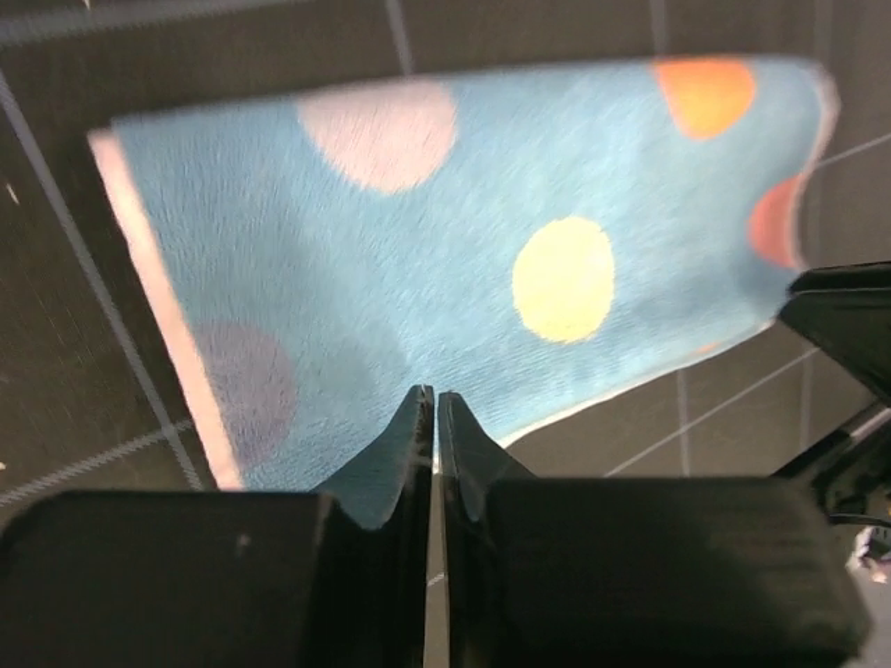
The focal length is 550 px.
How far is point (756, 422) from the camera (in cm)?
31.1
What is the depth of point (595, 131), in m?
0.181
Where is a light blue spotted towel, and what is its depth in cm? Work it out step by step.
Location: (531, 242)
Edge pixels: (456, 76), (509, 442)
Span in the image = sqrt((509 - 456)^2 + (442 - 76)^2) = 370 px
Actual span ≈ 12.7 cm
Depth = focal length * actual span / span in the image = 550 * 12.7 / 370 = 18.9 cm
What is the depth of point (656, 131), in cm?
19.3
